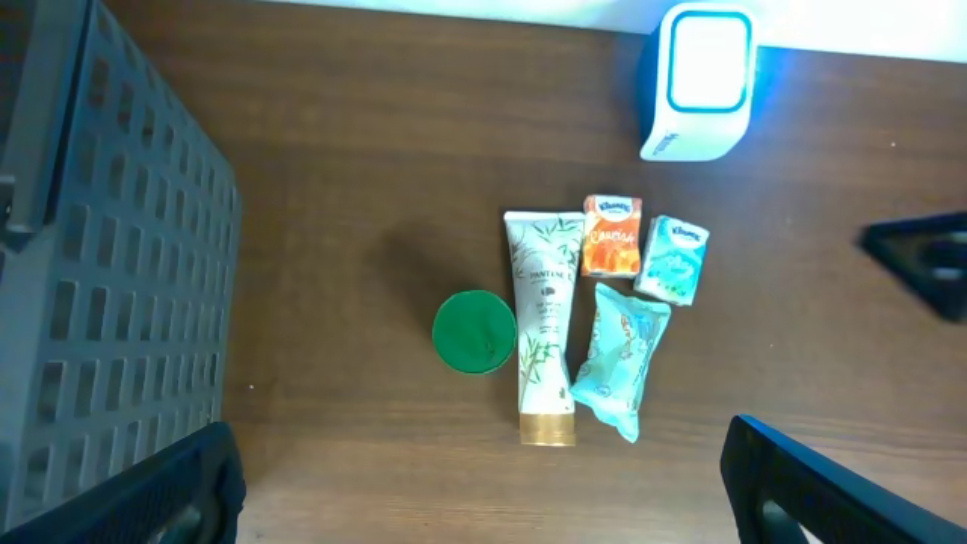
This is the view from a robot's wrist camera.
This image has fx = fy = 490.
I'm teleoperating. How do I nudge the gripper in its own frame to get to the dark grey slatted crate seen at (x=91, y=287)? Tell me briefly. Go 0.197 m left, 0.042 m down and 0.144 m forward.
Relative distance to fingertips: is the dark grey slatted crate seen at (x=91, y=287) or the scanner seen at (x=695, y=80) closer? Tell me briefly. closer: the dark grey slatted crate
